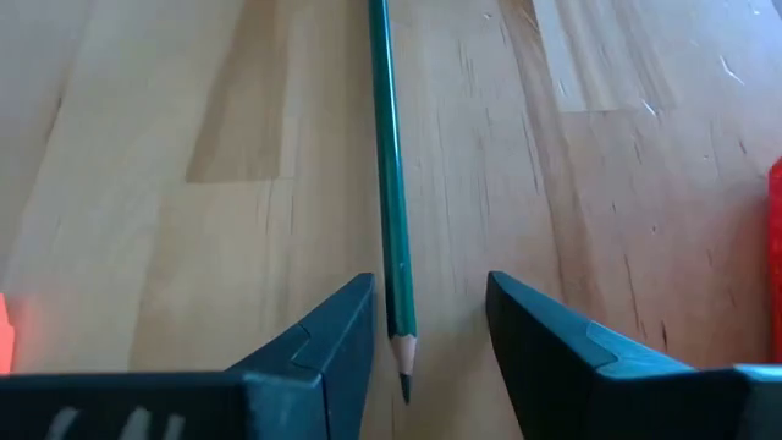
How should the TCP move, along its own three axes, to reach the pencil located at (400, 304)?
About 1.0 centimeters to the left, 0.1 centimeters down and 0.7 centimeters back.
